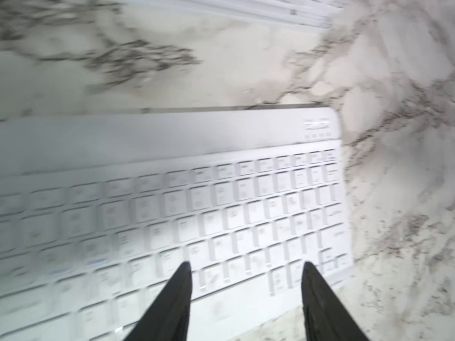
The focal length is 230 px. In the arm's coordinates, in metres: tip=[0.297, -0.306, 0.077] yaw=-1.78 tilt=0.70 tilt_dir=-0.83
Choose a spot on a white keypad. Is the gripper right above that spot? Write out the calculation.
White keypad: at (157, 201)
Where the gripper would land: (201, 231)
Offset right in the image ≈ -0.029 m
Offset up in the image ≈ 0.020 m
Image right, in the arm's axes = (cos(yaw), sin(yaw)) = (cos(-1.78), sin(-1.78)) = (-0.208, -0.978)
Image up, in the arm's axes = (-sin(yaw), cos(yaw)) = (0.978, -0.208)
Move = offset right * image right + offset up * image up = -0.029 * (-0.208, -0.978) + 0.020 * (0.978, -0.208) = (0.026, 0.024) m
New position = tip + move = (0.297, -0.306) + (0.026, 0.024) = (0.323, -0.282) m
Distance to move = sqrt(0.026^2 + 0.024^2) = 0.035 m
Lined up (within 0.02 m)? 0.035 >= 0.02, so no
